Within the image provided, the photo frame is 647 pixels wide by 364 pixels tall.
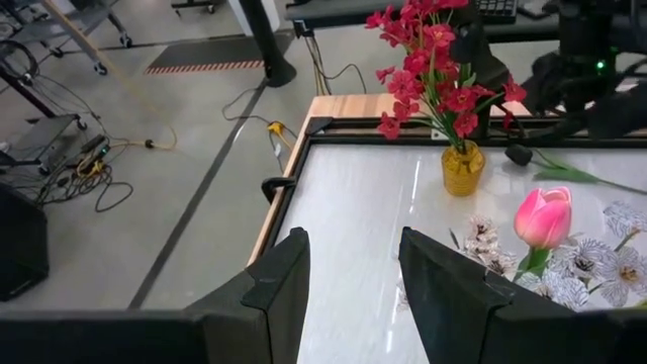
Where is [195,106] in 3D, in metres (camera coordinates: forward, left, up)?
(2.699, 1.082, 0.648)

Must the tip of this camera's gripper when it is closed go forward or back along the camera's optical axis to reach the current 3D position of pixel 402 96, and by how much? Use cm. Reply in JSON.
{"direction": "forward", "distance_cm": 30.2}

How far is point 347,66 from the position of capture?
8.176ft

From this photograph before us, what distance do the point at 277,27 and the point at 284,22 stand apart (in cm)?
11.0

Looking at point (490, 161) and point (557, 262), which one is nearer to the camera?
point (557, 262)

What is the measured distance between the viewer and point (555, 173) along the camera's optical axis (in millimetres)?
598

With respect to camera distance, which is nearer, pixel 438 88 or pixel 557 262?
pixel 557 262

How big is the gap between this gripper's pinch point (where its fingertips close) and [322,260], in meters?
0.514

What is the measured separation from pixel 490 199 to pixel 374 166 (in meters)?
0.238

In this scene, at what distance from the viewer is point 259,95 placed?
257.4 cm

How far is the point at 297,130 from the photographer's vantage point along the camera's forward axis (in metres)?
2.190

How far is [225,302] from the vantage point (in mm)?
61

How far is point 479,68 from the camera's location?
52.5 cm

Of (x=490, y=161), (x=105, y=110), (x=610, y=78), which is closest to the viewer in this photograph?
(x=610, y=78)

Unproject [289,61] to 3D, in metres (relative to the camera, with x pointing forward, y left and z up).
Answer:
(2.770, 0.312, 1.050)

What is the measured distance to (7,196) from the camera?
81.41 inches

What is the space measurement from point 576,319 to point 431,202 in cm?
60.9

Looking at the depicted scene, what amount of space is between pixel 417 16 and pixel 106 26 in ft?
17.851

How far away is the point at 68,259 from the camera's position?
1.998 meters

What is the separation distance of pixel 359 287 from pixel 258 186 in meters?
1.489

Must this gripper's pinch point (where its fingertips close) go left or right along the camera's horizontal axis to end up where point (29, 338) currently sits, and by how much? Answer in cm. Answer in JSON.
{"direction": "left", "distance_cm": 4.3}

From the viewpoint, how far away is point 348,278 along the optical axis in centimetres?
57.5

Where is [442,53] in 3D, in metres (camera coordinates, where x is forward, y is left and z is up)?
(0.415, -0.148, 0.168)

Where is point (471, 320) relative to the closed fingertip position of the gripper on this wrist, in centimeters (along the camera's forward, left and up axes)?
(-4.6, -1.8, -0.7)

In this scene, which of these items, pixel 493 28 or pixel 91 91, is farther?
pixel 91 91

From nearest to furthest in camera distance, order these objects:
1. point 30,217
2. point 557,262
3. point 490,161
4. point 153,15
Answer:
point 557,262 < point 490,161 < point 30,217 < point 153,15

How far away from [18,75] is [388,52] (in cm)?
300.9
